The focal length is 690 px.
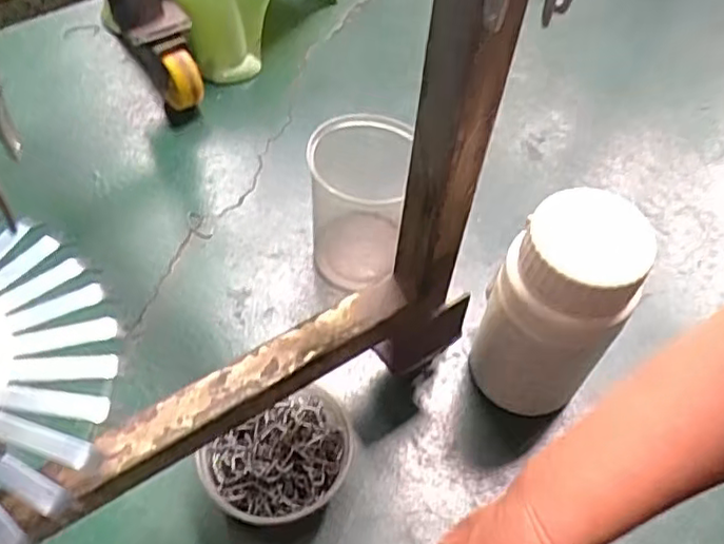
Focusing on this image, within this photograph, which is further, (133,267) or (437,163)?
(133,267)

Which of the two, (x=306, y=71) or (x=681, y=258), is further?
(x=306, y=71)

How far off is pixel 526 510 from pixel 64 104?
649mm

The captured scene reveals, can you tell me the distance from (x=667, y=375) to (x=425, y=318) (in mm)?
201

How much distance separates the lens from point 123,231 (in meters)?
0.67

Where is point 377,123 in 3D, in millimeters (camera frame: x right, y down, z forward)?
(14, -127, 598)

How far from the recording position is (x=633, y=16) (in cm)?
101.6

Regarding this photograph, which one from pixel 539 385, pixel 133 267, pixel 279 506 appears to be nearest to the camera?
pixel 279 506

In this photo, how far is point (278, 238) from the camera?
0.69 meters

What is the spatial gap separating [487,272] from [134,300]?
344 millimetres

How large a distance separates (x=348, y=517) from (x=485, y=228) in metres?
0.32

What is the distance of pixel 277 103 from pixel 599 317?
1.666ft

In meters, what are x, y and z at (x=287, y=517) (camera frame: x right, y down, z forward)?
(-0.054, 0.176, 0.487)

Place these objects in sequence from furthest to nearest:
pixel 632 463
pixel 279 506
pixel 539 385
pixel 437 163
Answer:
pixel 539 385, pixel 279 506, pixel 437 163, pixel 632 463

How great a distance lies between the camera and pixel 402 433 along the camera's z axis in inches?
23.06

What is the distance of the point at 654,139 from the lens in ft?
2.61

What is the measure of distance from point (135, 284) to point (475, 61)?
0.46m

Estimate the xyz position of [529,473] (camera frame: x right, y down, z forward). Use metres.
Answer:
(0.083, 0.100, 0.339)

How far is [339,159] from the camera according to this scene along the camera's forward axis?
0.62 metres

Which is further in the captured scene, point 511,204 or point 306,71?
point 306,71

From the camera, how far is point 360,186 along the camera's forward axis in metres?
0.64

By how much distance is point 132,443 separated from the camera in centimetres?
39.5

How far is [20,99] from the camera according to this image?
732 mm
